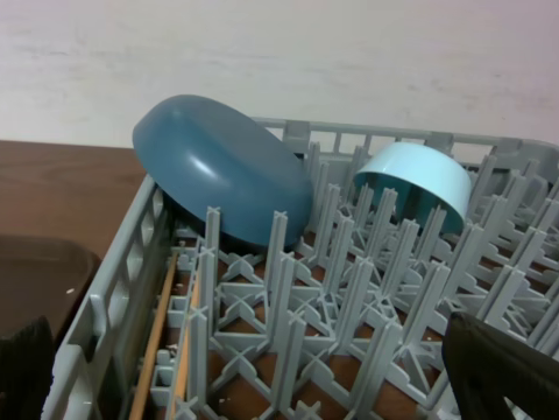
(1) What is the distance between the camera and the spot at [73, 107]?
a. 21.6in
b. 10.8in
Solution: a
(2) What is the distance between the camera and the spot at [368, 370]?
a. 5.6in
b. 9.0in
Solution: b
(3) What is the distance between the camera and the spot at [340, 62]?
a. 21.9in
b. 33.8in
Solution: a
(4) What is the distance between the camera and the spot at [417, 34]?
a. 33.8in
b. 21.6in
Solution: b
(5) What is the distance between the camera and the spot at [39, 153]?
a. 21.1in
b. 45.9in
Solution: a
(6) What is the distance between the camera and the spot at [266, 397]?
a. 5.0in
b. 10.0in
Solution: b
